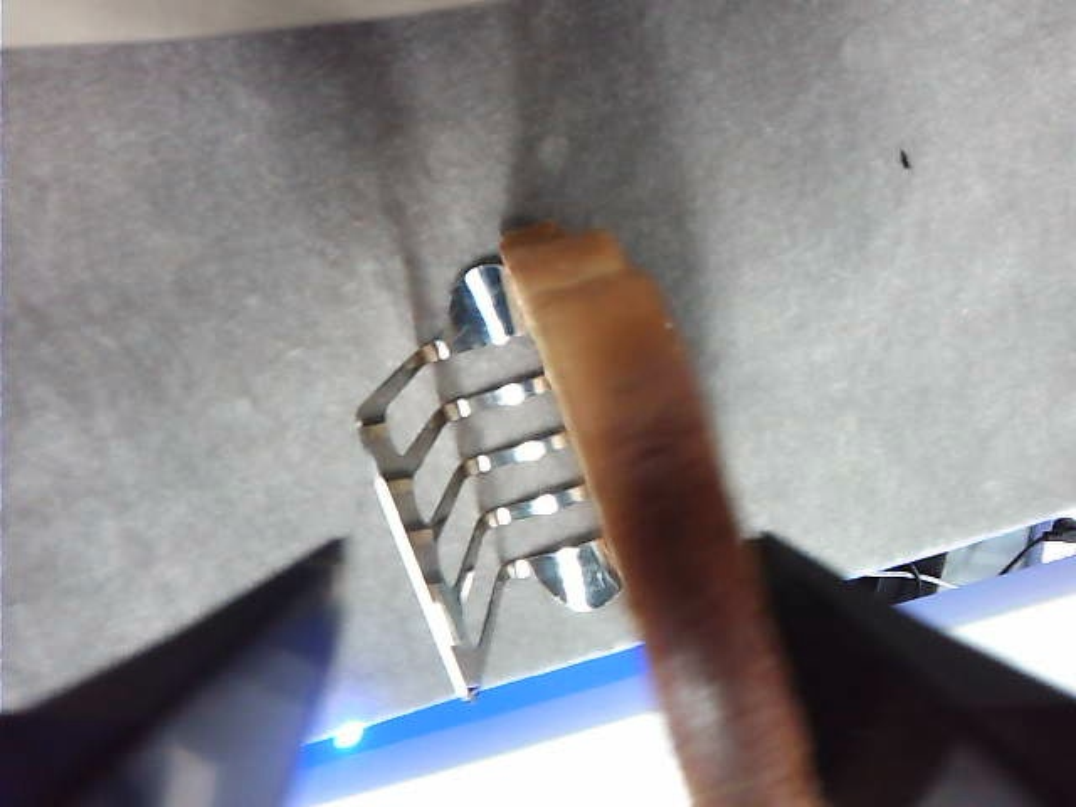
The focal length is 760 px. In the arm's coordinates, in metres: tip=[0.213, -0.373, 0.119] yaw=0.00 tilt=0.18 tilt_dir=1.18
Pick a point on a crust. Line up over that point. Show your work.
Crust: pixel (622, 421)
Spot straight below the gripper: (526, 426)
Gap right in the image ≈ 0.008 m
Gap up in the image ≈ 0.031 m
Image right, in the arm's axes = (cos(yaw), sin(yaw)) = (cos(0.00), sin(0.00)) = (1.000, 0.000)
Image up, in the arm's axes = (-sin(yaw), cos(yaw)) = (0.000, 1.000)
Move = gap right * image right + gap up * image up = 0.008 * (1.000, 0.000) + 0.031 * (0.000, 1.000) = (0.008, 0.031) m
New position = tip + move = (0.213, -0.373) + (0.008, 0.031) = (0.221, -0.342) m
Distance to move = sqrt(0.008^2 + 0.031^2) = 0.032 m
Lined up already (within 0.02 m)? 0.032 >= 0.02, so no
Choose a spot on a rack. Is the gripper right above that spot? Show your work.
Rack: pixel (538, 505)
Spot straight below the gripper: (526, 426)
Gap right in the image ≈ 0.004 m
Gap up in the image ≈ -0.026 m
Image right, in the arm's axes = (cos(yaw), sin(yaw)) = (cos(0.00), sin(0.00)) = (1.000, 0.000)
Image up, in the arm's axes = (-sin(yaw), cos(yaw)) = (0.000, 1.000)
Move = gap right * image right + gap up * image up = 0.004 * (1.000, 0.000) + (-0.026) * (0.000, 1.000) = (0.004, -0.026) m
New position = tip + move = (0.213, -0.373) + (0.004, -0.026) = (0.217, -0.399) m
Distance to move = sqrt(0.004^2 + (-0.026)^2) = 0.026 m
Lined up (within 0.02 m)? 0.026 >= 0.02, so no
